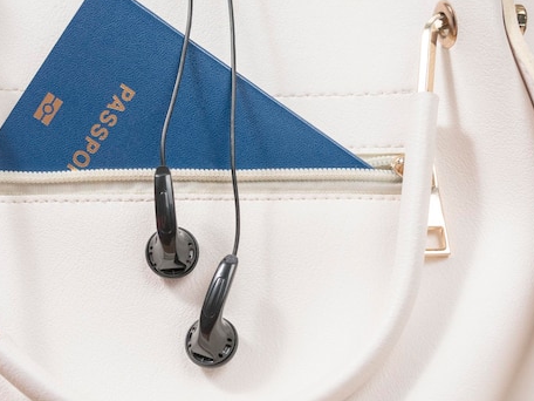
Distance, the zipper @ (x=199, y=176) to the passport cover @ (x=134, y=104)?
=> 1.3 inches
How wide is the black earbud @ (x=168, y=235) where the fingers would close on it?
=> 0.5 inches
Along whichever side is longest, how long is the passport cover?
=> 4.5 inches
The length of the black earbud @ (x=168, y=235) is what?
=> 1.4 inches
